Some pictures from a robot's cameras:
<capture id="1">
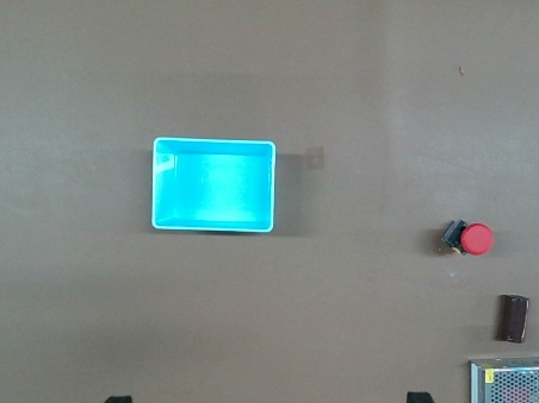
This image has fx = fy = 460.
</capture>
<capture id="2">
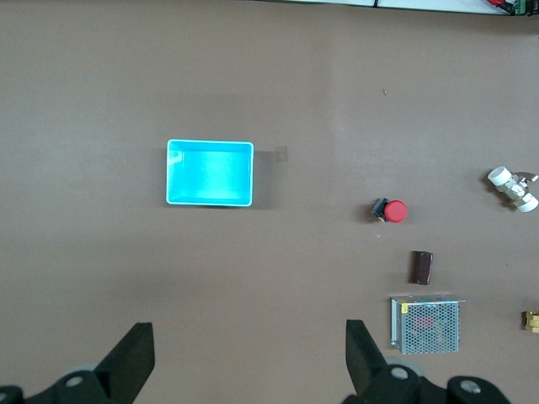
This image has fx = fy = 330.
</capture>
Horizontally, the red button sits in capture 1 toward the right.
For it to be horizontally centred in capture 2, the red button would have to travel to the left.
